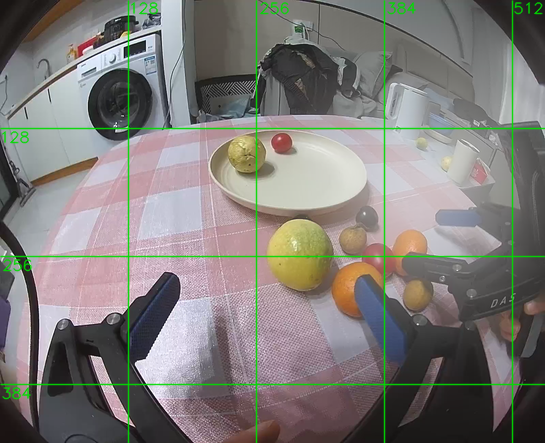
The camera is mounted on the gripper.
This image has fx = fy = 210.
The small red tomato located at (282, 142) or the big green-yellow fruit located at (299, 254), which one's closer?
The big green-yellow fruit

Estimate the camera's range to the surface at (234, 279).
160 millimetres

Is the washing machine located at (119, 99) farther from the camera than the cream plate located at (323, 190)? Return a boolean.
True

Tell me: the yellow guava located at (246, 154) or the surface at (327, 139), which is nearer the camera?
The yellow guava located at (246, 154)

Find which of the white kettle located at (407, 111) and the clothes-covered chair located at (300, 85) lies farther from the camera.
The clothes-covered chair

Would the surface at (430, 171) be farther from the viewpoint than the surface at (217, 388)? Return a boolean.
True

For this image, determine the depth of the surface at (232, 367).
108 millimetres

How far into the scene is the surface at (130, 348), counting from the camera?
54 millimetres

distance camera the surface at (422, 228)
198 millimetres

